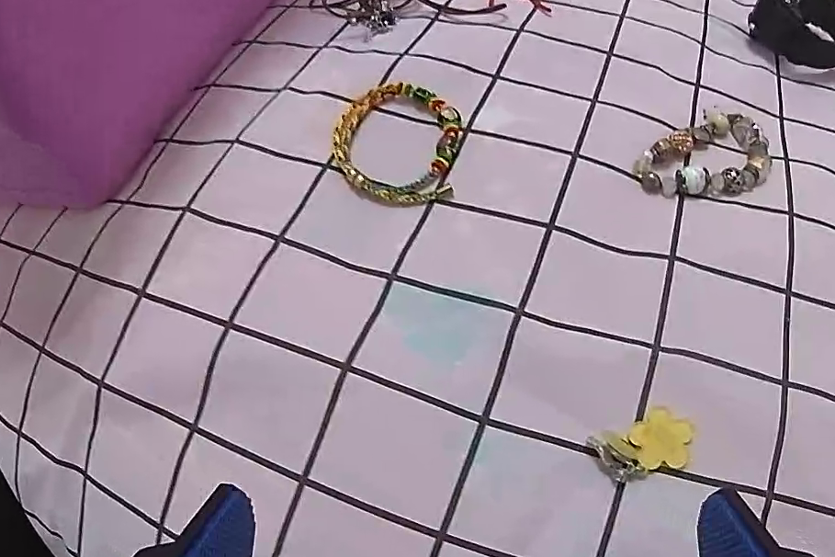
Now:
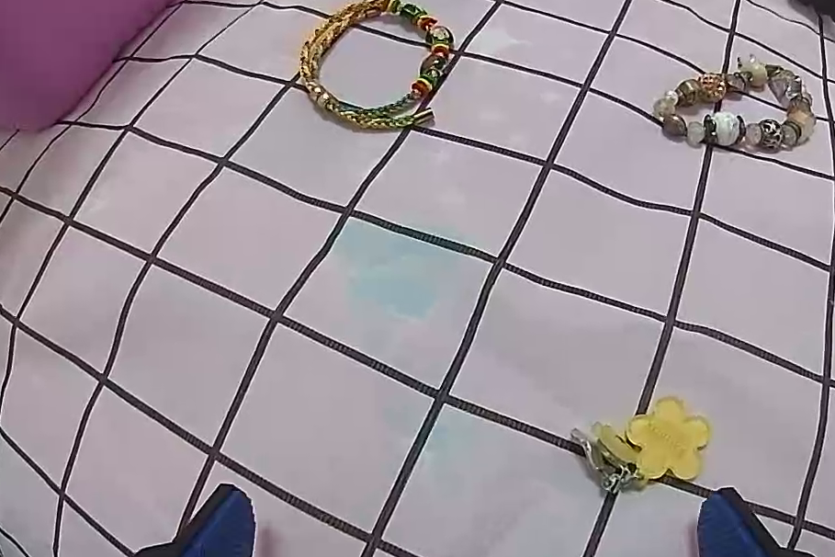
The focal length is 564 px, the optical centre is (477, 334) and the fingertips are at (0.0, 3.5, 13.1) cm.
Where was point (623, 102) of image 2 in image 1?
[607, 165]
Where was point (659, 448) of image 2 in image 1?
[655, 446]
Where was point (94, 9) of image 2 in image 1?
[134, 98]
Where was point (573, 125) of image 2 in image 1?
[568, 190]
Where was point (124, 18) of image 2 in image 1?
[157, 102]
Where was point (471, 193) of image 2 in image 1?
[491, 256]
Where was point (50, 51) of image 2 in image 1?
[98, 137]
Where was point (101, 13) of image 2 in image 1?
[137, 99]
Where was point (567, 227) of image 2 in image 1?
[570, 279]
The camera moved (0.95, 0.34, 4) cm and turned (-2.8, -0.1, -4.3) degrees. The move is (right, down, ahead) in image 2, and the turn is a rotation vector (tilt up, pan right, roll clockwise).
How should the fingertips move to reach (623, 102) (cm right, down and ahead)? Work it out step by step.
Same point in image 1: (607, 165)
Lens distortion: too large to triangulate
Estimated depth ≈ 17.8 cm
Right of the camera ≈ 5.0 cm
Down from the camera ≈ -8.0 cm
Offset = (right, down, depth) - fingertips = (5.0, -8.0, 17.8) - (0.0, 3.5, 13.1) = (5.0, -11.5, 4.7) cm
Is that point where the fingertips would close? no
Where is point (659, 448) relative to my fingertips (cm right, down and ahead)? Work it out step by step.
Same point in image 1: (655, 446)
Lens distortion: too large to triangulate
Estimated depth ≈ 12.8 cm
Right of the camera ≈ 4.4 cm
Down from the camera ≈ 2.7 cm
Offset = (right, down, depth) - fingertips = (4.4, 2.7, 12.8) - (0.0, 3.5, 13.1) = (4.4, -0.8, -0.3) cm
Is that point where the fingertips would close? maybe
